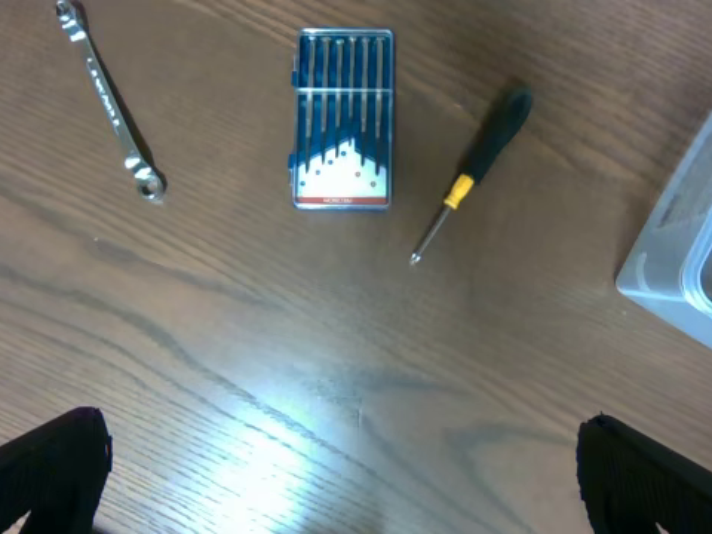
Input: Is the black-and-yellow screwdriver seen at <508, 117> still farther away than 63 cm along the line the tool tip is pointing?
Output: No.
Input: Would the silver wrench seen at <152, 186> remain out ahead of the end effector after it moves 15 cm forward?
Output: Yes.
Input: how much sideways and how much vertical for the gripper to target the black-and-yellow screwdriver seen at <508, 117>
In cm, please. Answer in a sentence.
Output: Jog 12.1 cm right and 1.5 cm up.
